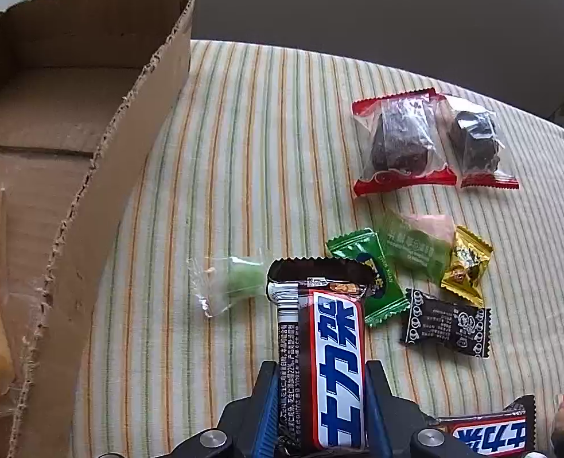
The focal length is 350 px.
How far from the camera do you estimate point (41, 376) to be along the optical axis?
7.8 centimetres

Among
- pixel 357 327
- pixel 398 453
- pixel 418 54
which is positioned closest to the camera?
pixel 398 453

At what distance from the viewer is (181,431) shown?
0.401ft

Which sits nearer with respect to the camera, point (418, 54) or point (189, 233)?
point (189, 233)

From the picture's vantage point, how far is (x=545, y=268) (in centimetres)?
19.5

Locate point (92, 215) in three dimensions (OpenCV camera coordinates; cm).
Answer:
(-6.6, -0.7, 11.1)

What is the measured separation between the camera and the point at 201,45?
233 millimetres

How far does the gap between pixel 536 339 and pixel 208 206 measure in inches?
8.16

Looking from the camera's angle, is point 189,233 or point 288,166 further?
point 288,166

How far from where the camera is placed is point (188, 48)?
0.598 feet

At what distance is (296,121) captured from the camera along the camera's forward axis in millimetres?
210

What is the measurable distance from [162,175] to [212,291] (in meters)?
0.070

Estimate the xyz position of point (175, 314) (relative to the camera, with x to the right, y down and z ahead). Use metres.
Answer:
(-0.047, 0.036, 0.147)

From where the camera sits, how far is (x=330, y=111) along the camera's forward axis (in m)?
0.219

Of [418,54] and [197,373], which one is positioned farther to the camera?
[418,54]

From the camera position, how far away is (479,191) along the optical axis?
0.214 metres

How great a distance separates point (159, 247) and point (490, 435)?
17.8 cm

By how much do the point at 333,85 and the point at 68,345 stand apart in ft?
0.723

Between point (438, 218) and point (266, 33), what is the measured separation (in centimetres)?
57.4

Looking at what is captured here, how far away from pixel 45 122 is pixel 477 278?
0.274m

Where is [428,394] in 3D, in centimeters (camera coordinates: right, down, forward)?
(6.9, 7.7, 14.4)

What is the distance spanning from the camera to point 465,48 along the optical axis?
24.04 inches

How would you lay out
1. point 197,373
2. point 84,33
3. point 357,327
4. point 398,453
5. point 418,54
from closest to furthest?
point 398,453, point 357,327, point 197,373, point 84,33, point 418,54
